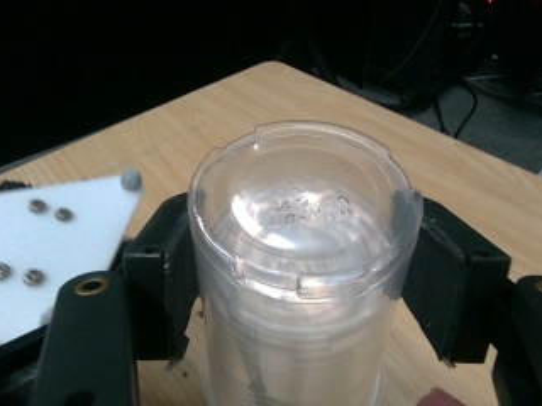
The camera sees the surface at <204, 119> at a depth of 47.4 centimetres.
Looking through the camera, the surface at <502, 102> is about 163.1 centimetres away.
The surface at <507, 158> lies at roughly 136.0 centimetres from the camera.
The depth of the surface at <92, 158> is 42.0 centimetres.
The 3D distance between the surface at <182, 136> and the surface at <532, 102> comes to 169.4 centimetres.
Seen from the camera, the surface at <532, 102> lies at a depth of 157.7 centimetres.
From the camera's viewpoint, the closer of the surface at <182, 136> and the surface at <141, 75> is the surface at <182, 136>.
